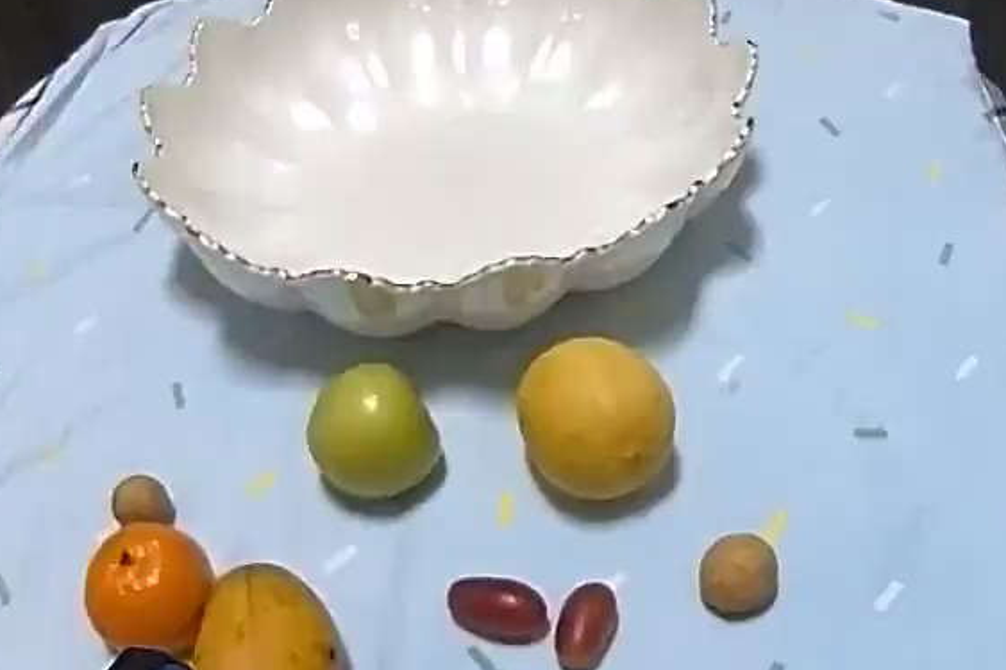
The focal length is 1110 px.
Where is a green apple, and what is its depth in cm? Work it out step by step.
Location: (372, 436)
Edges: (337, 374), (402, 493)
Size in the image = √((402 - 337)² + (493 - 374)²) = 136 px
Real size ≈ 4.8 cm
Distance = focal length × real size / size in the image = 1110 × 4.8 / 136 = 39.2 cm
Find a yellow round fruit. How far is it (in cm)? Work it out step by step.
Location: (590, 395)
Edges: (577, 339), (616, 496)
Size in the image = √((616 - 577)² + (496 - 339)²) = 162 px
Real size ≈ 5.6 cm
Distance = focal length × real size / size in the image = 1110 × 5.6 / 162 = 38.4 cm
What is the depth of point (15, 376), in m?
0.432
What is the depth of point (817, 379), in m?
0.442
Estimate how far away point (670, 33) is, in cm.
54.3
